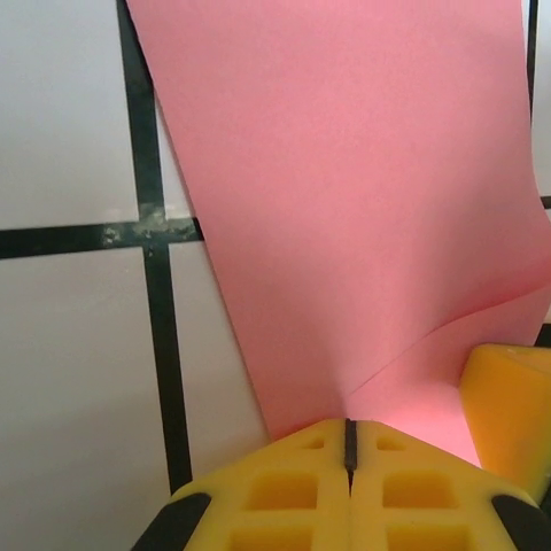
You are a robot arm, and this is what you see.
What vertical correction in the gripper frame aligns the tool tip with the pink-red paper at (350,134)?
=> 5.8cm up
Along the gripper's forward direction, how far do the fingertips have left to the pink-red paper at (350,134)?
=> 2.4cm
